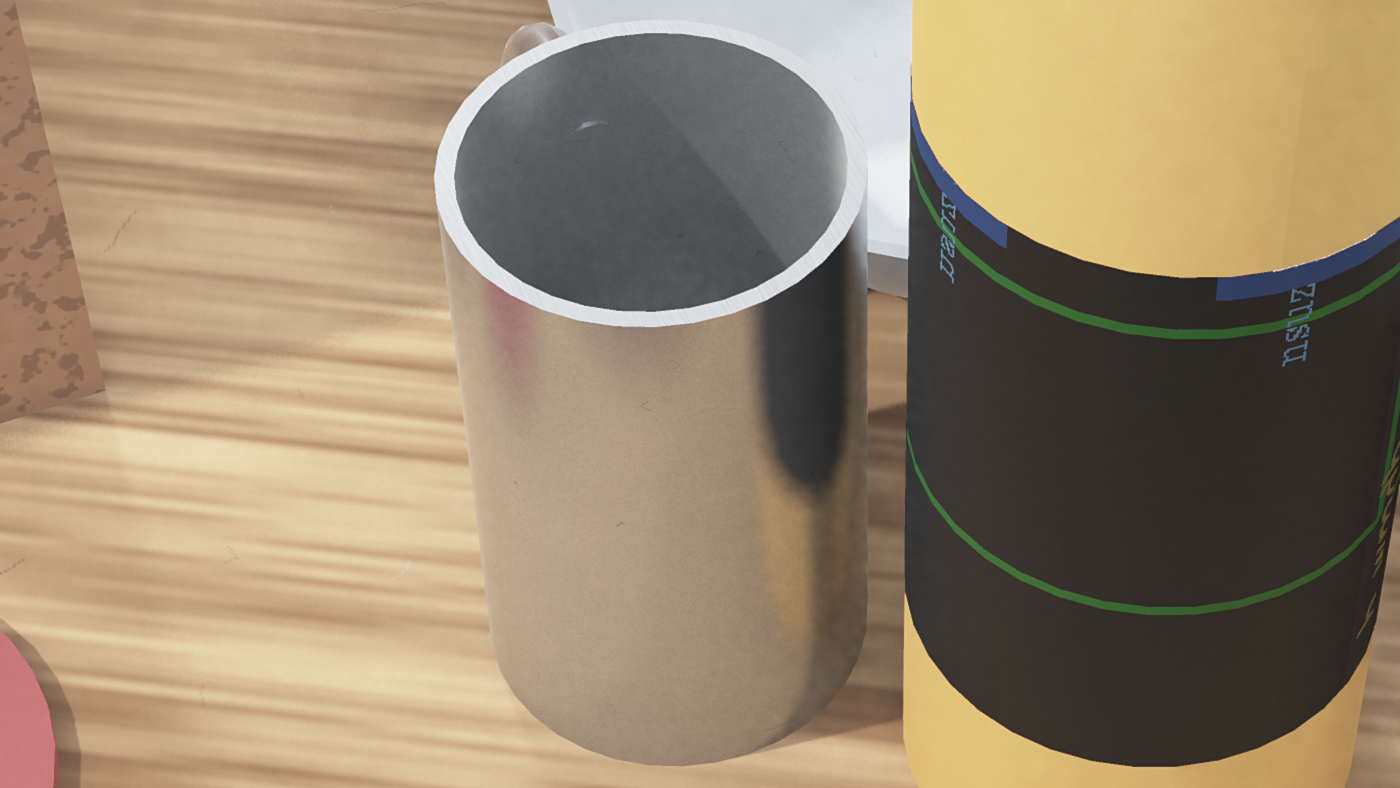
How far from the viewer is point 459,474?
2.163ft

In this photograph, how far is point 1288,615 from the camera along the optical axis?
21.30 inches

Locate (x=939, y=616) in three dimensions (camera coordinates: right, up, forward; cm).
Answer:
(3.7, -3.5, 56.7)

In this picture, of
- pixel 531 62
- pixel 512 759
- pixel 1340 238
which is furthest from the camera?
pixel 512 759

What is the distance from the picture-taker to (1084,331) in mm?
493

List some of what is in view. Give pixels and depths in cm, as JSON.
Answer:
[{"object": "mug", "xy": [669, 428], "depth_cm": 55.0}]

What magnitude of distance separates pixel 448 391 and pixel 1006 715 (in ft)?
0.496

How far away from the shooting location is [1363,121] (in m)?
0.466

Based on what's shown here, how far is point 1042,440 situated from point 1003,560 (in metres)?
0.031

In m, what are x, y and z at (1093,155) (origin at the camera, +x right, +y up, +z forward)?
(0.051, 0.031, 0.468)

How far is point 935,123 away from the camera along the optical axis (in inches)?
19.40

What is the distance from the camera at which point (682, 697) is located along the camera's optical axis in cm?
60.0

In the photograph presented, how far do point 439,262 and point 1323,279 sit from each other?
24.8 centimetres

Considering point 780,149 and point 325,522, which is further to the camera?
point 325,522

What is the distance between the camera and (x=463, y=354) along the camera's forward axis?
567 millimetres

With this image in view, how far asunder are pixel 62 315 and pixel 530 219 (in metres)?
0.110

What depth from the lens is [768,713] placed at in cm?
61.0

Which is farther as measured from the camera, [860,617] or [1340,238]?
[860,617]
